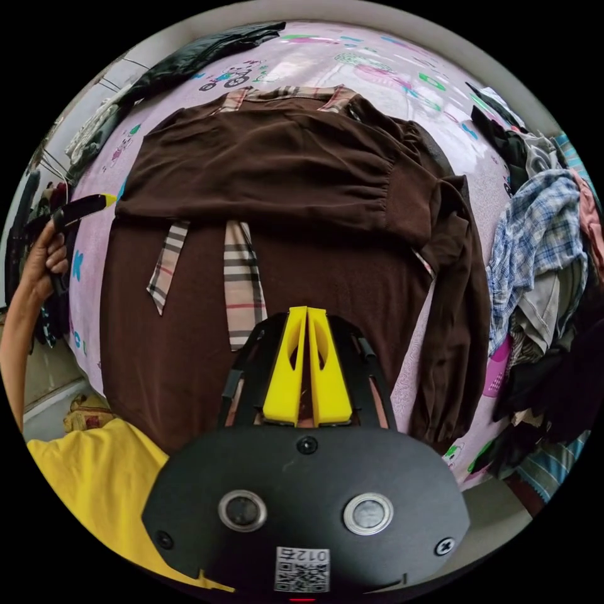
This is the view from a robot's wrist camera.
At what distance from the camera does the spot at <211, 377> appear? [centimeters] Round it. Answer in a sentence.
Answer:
In camera coordinates, the spot at <211, 377> has a depth of 21 cm.
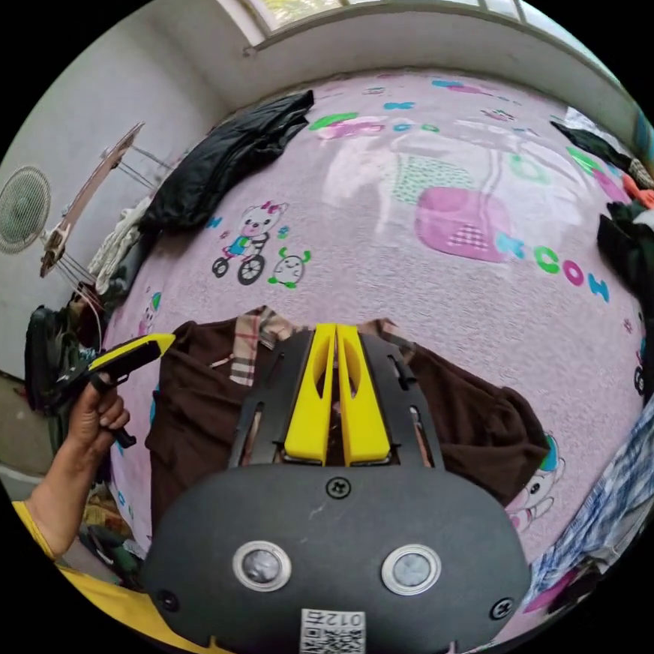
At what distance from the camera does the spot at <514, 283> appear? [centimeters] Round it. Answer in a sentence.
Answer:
In camera coordinates, the spot at <514, 283> has a depth of 19 cm.
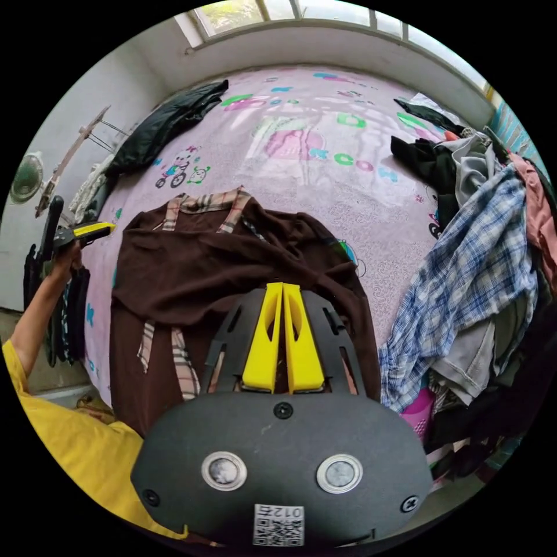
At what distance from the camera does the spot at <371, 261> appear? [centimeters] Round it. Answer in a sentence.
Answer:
In camera coordinates, the spot at <371, 261> has a depth of 26 cm.
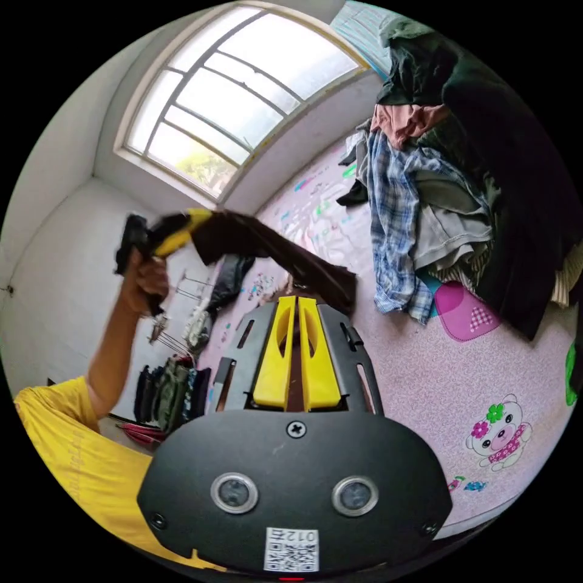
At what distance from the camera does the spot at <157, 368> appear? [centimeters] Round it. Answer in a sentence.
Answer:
In camera coordinates, the spot at <157, 368> has a depth of 108 cm.
